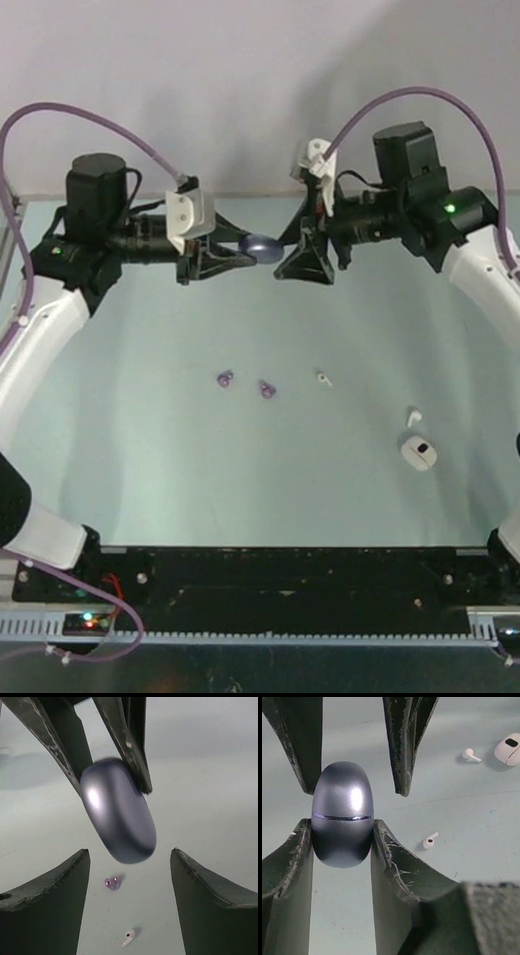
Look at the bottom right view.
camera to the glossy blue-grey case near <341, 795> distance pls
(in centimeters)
12.5

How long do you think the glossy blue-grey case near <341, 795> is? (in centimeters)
4.7

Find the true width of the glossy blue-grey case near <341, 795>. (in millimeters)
26

